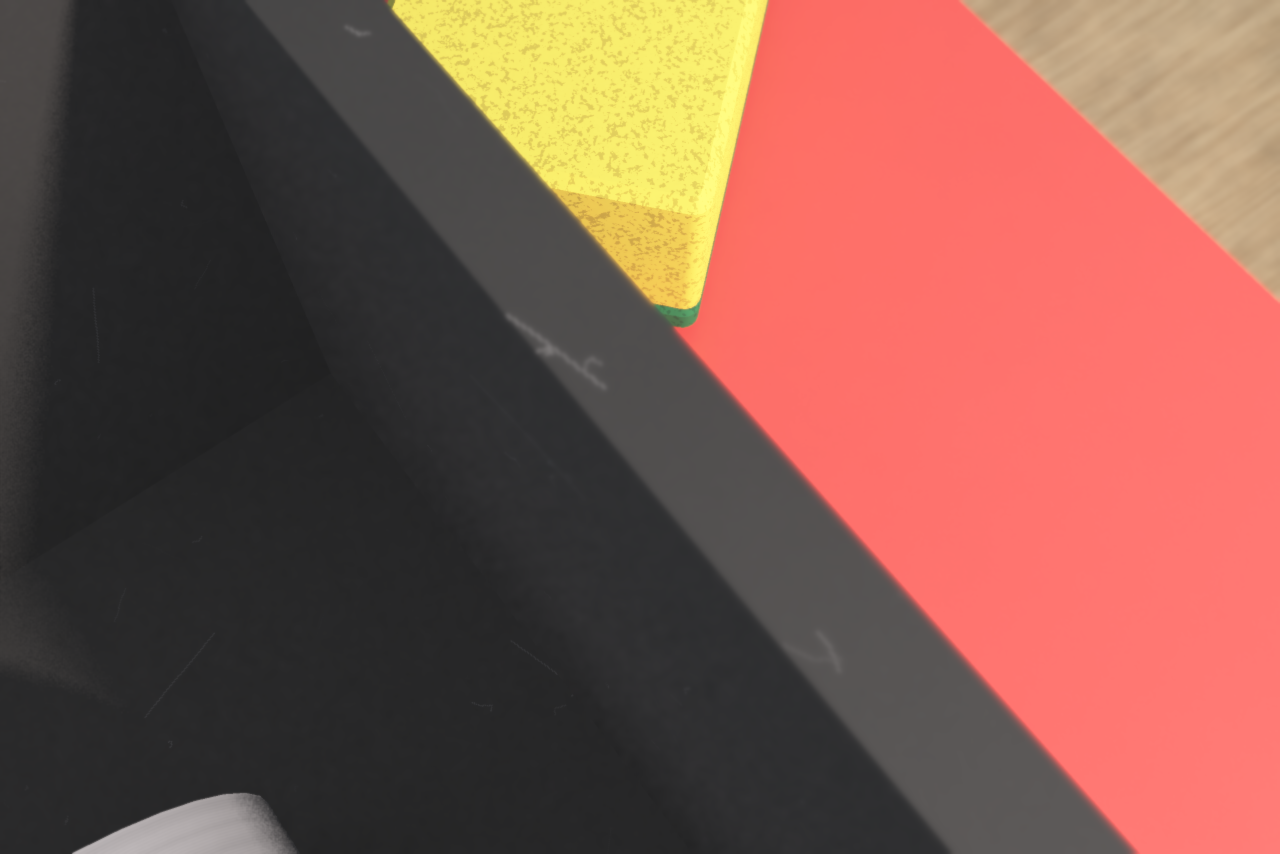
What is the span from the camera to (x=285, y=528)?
0.218 m

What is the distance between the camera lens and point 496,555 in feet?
0.614

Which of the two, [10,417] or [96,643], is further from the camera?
[96,643]

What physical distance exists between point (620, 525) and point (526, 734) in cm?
10.3

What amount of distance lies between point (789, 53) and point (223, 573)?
0.152 m

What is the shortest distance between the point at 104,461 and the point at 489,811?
83mm

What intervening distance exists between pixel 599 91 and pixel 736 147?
0.052 m

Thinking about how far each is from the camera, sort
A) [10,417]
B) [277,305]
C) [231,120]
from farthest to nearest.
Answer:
[277,305] → [10,417] → [231,120]

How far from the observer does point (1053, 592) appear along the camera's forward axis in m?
0.219

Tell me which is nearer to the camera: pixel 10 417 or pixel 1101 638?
pixel 10 417

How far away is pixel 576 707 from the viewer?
8.11 inches

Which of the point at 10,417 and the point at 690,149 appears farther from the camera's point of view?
the point at 690,149

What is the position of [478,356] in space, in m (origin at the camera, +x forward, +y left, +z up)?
(0.119, 0.015, 0.007)

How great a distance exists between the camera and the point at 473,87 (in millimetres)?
211

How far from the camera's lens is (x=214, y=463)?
8.75 inches

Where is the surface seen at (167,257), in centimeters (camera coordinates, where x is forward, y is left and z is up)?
(17.8, 6.5, 2.3)

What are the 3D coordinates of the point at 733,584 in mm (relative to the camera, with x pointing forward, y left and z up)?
(93, -7, -11)

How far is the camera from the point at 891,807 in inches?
3.60

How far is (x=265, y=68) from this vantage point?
4.89 inches

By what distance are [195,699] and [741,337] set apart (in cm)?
11.3

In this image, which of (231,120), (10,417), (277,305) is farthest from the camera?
(277,305)

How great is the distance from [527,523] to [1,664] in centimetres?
11.0

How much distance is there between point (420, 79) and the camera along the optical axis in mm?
111
